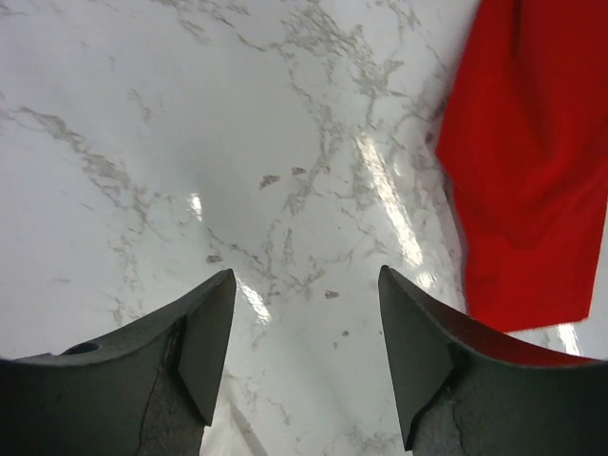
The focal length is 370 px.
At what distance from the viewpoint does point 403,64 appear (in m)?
0.24

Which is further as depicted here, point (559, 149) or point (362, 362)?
point (362, 362)

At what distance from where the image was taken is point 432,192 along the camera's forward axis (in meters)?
0.26

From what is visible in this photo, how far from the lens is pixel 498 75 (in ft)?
0.76

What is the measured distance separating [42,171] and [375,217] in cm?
20.8

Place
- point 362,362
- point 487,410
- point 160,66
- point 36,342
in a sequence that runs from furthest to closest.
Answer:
point 362,362 → point 36,342 → point 160,66 → point 487,410

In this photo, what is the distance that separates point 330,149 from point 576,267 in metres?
0.22

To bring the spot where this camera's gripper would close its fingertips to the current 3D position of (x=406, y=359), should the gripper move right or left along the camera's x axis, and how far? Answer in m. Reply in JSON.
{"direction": "right", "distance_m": 0.031}

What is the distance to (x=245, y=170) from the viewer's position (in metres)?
0.24

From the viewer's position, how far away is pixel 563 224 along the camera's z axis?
27.9 centimetres

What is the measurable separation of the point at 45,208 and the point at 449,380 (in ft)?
0.79

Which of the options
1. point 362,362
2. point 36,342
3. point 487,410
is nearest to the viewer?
point 487,410

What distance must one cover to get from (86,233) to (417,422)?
0.21 meters

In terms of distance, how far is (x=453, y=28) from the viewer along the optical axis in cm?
23.8

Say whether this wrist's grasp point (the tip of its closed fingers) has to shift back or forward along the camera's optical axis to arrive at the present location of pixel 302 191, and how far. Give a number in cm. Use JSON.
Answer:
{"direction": "forward", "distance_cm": 9.6}

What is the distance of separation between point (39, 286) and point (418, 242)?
25.1cm

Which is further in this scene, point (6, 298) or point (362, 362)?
point (362, 362)

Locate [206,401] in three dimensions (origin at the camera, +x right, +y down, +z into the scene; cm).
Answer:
(-3.1, 5.2, 11.1)

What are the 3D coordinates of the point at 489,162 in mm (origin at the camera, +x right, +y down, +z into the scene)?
(115, -42, 235)

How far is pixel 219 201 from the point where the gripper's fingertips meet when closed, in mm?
110

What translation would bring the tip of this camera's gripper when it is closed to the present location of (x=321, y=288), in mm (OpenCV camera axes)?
(10, 23, 114)

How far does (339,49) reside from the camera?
22.9 cm

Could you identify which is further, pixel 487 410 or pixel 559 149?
pixel 559 149

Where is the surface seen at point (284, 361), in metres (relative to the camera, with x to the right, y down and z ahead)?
(-0.018, 0.096, 0.271)

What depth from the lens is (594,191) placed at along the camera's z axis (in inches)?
10.61

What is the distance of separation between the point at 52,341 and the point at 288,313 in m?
0.15

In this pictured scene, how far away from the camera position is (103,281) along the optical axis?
0.773 ft
